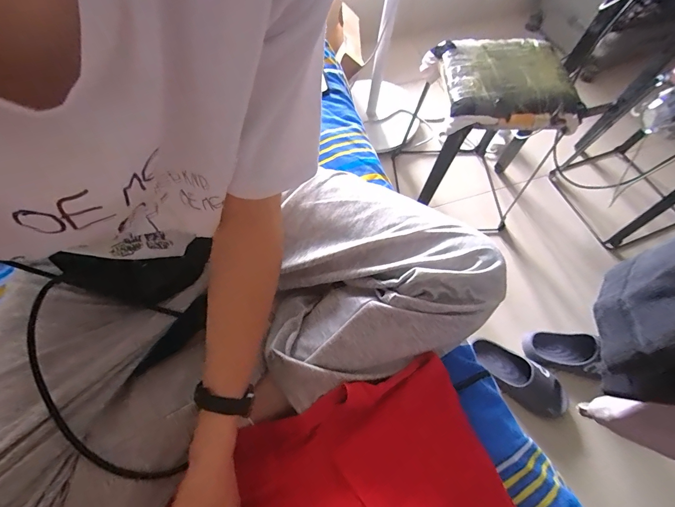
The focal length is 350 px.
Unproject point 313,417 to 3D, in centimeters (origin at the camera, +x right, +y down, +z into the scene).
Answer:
(-2.8, 19.6, 41.3)

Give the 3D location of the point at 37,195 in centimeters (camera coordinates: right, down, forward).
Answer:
(-19.2, -3.7, 22.1)

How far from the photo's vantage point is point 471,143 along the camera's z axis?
4.236ft

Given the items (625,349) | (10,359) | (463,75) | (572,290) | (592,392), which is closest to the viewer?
(625,349)

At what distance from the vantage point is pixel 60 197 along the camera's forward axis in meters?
0.229

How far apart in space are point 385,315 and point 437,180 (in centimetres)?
63.1

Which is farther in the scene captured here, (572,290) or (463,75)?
(572,290)

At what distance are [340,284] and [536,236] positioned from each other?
94.3 cm

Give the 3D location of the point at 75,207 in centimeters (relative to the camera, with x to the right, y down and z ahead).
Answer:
(-18.1, -3.2, 23.9)

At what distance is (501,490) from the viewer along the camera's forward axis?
0.379 metres

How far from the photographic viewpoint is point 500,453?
423 mm

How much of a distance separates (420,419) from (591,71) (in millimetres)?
1647

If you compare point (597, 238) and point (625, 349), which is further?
point (597, 238)

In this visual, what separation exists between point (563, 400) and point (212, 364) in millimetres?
906

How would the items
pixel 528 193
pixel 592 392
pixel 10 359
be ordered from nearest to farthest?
pixel 10 359, pixel 592 392, pixel 528 193

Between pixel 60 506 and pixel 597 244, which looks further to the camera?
pixel 597 244

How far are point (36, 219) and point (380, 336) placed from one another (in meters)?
0.330

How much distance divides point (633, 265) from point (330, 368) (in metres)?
0.308

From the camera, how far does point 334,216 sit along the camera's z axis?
1.459 feet

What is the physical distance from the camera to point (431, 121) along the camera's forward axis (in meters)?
1.260

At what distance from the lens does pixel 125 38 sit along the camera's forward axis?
194 mm

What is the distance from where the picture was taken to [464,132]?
78.1 centimetres

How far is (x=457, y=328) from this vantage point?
0.408m
